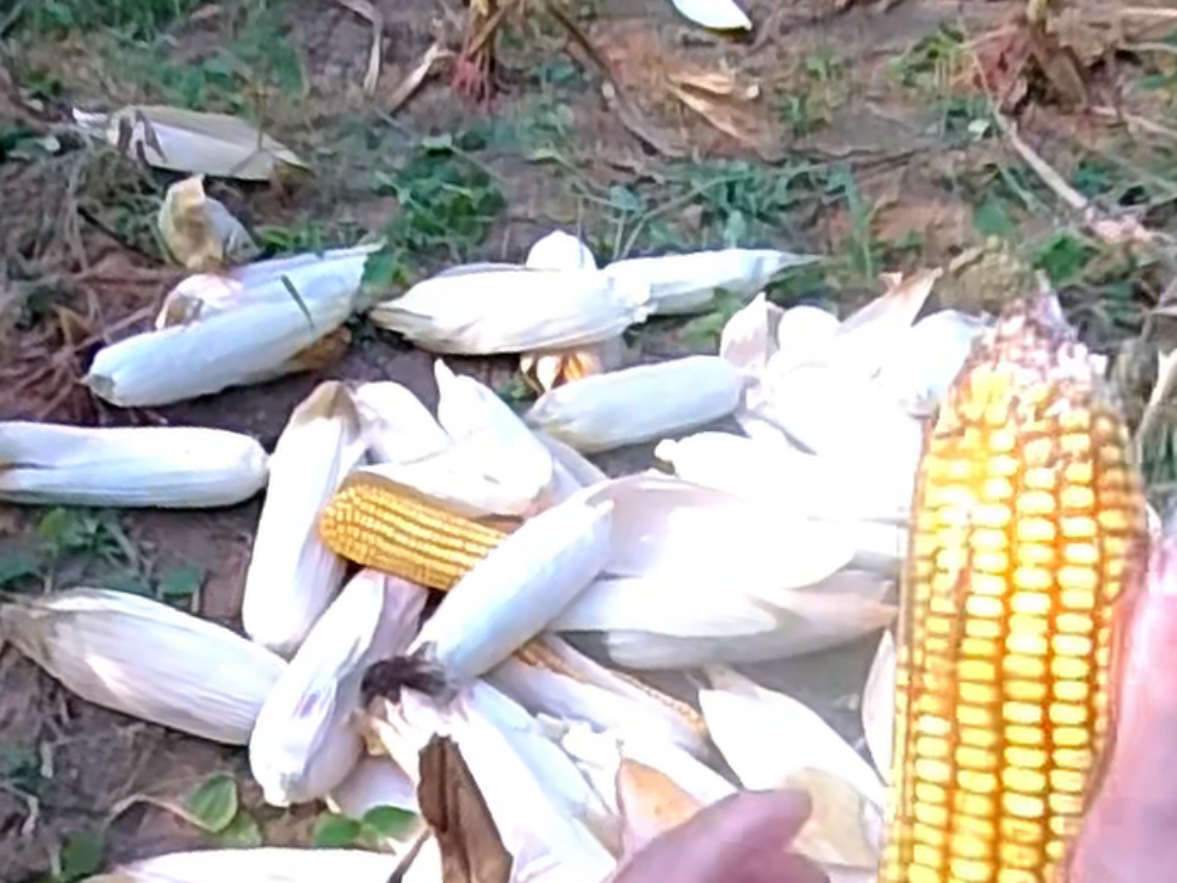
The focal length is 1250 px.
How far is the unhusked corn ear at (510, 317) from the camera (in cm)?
105.4
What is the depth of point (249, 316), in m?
1.010
